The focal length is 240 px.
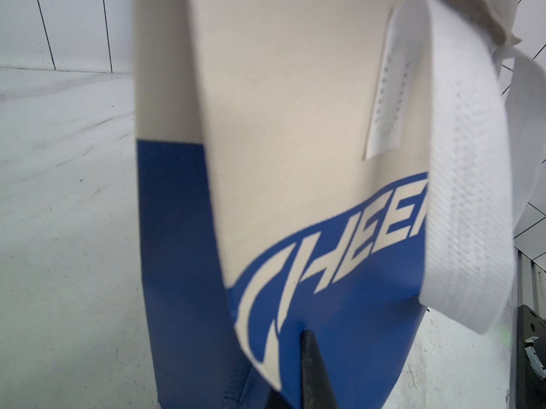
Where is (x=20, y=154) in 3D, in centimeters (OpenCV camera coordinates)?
(-25.6, -4.7, 27.0)

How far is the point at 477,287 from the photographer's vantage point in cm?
6.9

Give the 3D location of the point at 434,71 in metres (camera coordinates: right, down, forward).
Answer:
(0.040, -0.031, 0.056)

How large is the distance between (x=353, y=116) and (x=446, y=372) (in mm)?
329

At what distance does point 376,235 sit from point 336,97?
0.201ft

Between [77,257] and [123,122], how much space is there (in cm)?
20.4

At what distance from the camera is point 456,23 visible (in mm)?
56

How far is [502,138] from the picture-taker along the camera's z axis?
0.06 metres

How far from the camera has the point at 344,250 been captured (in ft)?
0.28

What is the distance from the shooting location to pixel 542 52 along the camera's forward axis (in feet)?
1.28

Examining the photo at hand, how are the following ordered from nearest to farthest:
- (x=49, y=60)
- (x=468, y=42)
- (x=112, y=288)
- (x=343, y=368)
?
(x=468, y=42)
(x=343, y=368)
(x=112, y=288)
(x=49, y=60)

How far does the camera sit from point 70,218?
0.24 m

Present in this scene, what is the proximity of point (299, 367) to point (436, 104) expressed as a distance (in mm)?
79

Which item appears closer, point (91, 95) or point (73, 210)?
point (73, 210)

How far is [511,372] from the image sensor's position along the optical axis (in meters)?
0.28

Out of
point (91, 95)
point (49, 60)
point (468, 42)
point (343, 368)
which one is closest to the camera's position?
point (468, 42)

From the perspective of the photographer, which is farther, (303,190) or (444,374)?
(444,374)

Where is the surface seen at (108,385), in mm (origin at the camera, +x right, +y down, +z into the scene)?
(-110, 115, 173)

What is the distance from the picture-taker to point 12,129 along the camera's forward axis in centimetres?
28.7

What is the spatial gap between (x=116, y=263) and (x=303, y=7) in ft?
0.81

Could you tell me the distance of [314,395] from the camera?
0.202 feet

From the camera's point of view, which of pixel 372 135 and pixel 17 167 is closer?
pixel 372 135

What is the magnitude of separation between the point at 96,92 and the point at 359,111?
442mm
